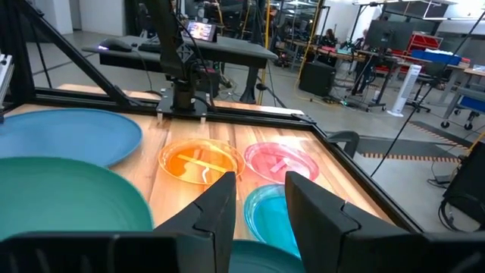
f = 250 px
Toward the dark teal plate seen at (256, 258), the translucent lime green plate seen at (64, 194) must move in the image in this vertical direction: down.
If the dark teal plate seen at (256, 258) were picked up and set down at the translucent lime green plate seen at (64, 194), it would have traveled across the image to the left.
